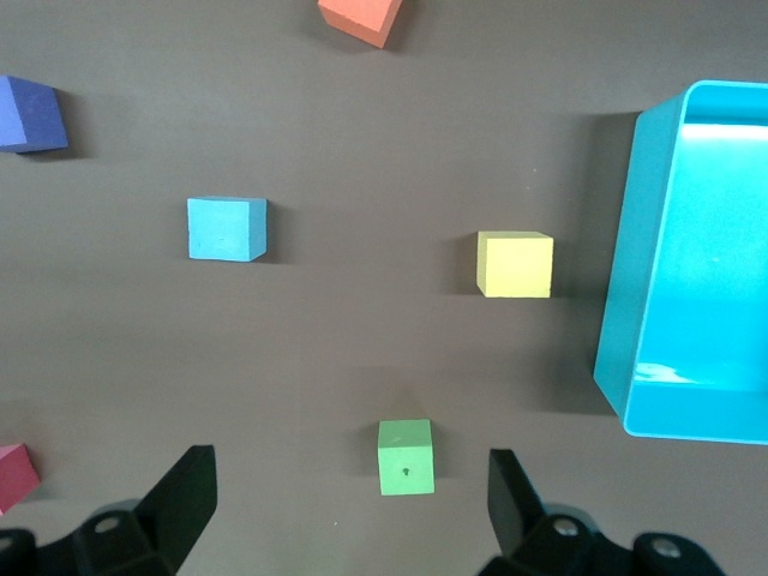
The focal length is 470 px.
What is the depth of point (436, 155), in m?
0.488
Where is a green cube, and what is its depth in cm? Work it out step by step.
Position in the image: (406, 461)
Edges: (403, 420), (407, 493)
Size in the image = sqrt((407 - 403)**2 + (493 - 420)**2) = 73 px
Actual size ~ 8.0 cm
Depth = focal length * actual size / size in the image = 470 * 8.0 / 73 = 51.5 cm
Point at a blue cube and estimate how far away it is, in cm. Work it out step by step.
Position in the image: (228, 227)
Edges: (189, 229), (265, 229)
Size in the image = 265 - 189 = 76 px
Actual size ~ 7.5 cm
Depth = focal length * actual size / size in the image = 470 * 7.5 / 76 = 46.4 cm
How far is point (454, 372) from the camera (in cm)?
54.4
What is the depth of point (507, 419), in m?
0.556
